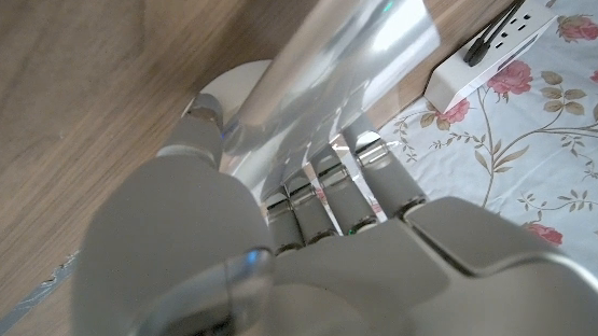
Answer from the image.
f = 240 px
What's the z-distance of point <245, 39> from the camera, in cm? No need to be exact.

Approximately 14 cm.

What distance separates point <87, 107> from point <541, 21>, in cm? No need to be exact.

Approximately 47 cm.

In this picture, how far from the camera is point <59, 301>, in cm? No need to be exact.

Approximately 24 cm.

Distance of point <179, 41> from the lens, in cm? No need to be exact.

Approximately 12 cm.

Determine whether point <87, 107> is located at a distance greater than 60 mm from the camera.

Yes.

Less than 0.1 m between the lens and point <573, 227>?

No.

